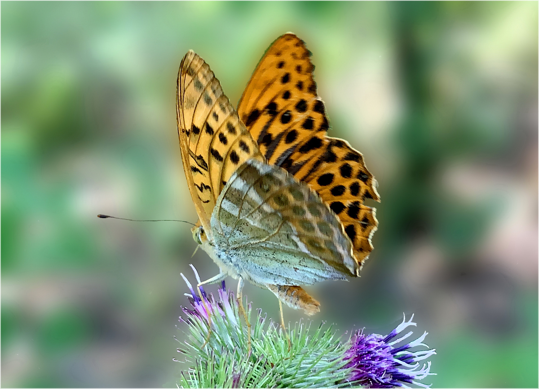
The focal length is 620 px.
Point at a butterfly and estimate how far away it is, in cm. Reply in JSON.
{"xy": [273, 177], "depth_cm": 10.7}
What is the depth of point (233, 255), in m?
0.115
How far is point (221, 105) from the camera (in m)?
0.110
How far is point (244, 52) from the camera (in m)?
0.148
